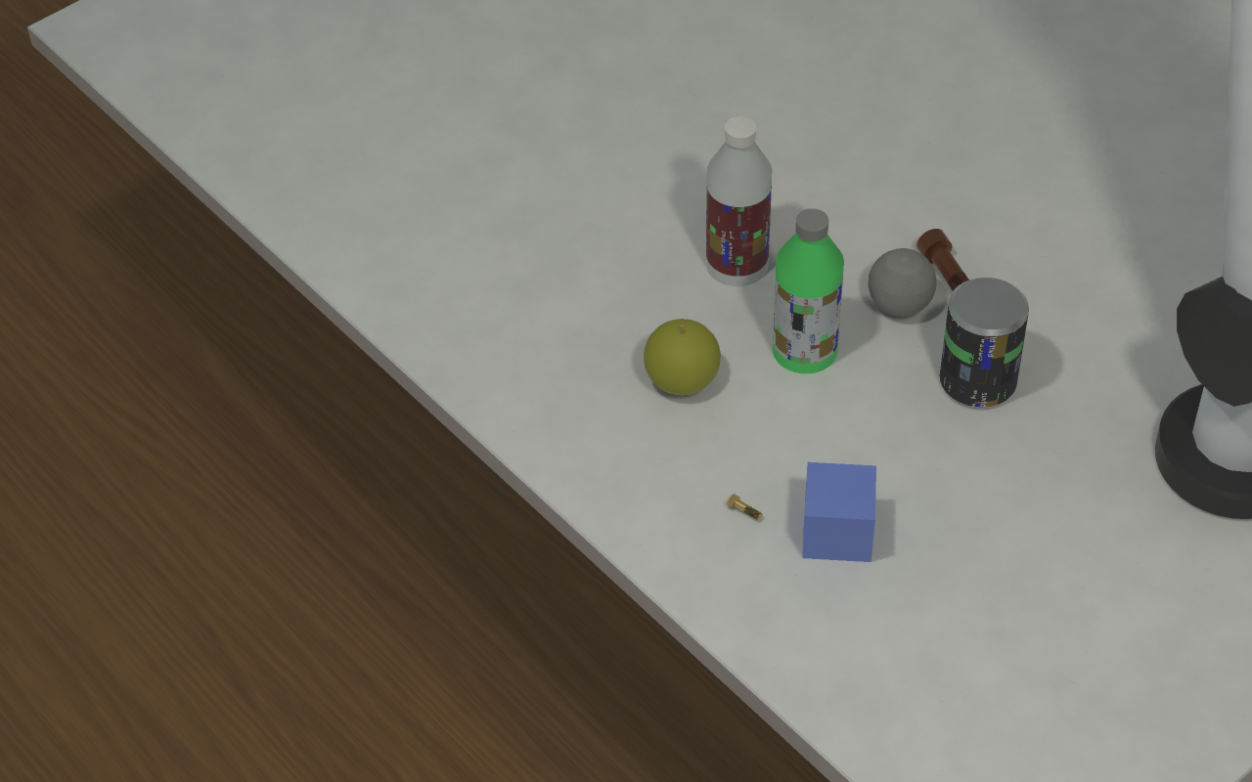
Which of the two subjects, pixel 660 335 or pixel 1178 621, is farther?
pixel 660 335

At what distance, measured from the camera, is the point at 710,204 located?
229.1cm

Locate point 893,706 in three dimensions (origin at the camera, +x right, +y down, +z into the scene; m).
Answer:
(0.230, 0.271, 2.026)

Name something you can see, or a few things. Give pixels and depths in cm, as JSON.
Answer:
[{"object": "can", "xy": [983, 342], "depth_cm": 217.0}, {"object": "ball", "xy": [902, 282], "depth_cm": 227.4}]

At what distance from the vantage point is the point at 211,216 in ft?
10.966

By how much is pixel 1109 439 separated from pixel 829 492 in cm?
29.9

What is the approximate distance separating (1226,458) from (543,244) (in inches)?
28.01

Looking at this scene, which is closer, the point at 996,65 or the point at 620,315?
the point at 620,315

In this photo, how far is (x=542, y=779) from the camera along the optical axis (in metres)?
2.726

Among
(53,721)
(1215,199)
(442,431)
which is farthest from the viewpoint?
(442,431)

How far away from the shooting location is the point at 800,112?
2.519 meters

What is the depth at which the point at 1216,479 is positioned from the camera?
2137 millimetres

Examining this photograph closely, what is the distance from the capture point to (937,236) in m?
2.352

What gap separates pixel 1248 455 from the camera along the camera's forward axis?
2.124m

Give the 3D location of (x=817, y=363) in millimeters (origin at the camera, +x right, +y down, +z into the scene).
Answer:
(184, -27, 2267)

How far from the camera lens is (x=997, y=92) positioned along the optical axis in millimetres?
2535

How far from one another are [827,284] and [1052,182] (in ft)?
1.245

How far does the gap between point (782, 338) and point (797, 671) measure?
0.357 metres
